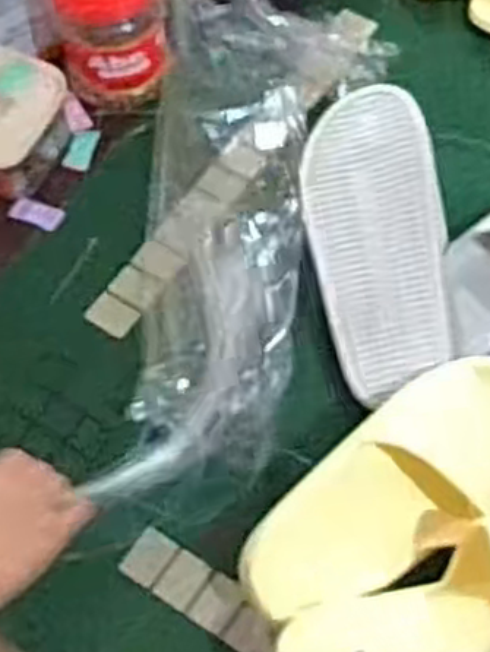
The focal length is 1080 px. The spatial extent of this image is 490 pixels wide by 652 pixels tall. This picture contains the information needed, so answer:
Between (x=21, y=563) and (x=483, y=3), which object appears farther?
(x=483, y=3)

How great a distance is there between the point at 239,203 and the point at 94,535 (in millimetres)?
296

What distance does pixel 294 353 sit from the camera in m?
0.800

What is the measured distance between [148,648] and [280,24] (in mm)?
529

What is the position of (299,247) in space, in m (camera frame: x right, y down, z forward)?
(0.043, -0.062, 0.857)

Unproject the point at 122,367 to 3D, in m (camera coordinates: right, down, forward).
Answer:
(-0.095, 0.032, 0.840)

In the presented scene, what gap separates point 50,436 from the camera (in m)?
0.808

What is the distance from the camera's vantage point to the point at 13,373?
0.839 metres

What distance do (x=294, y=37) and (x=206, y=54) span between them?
7.8cm

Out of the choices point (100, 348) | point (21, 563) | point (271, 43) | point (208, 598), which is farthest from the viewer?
point (271, 43)

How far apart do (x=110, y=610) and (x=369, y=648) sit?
195 mm

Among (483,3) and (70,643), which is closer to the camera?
(70,643)

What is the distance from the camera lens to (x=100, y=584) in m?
0.760

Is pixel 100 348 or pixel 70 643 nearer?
pixel 70 643

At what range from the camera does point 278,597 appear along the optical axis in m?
0.707

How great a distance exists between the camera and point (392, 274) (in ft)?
2.641

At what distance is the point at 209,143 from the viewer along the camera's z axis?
92.1 cm

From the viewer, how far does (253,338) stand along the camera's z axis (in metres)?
0.819

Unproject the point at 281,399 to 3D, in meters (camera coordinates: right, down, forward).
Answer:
(0.027, 0.054, 0.783)

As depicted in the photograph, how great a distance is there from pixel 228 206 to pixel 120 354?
0.502ft

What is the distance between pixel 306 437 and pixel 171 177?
0.852 ft

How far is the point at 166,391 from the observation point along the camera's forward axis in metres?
0.804

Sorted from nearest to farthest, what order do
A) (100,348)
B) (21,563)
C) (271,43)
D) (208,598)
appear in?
1. (21,563)
2. (208,598)
3. (100,348)
4. (271,43)
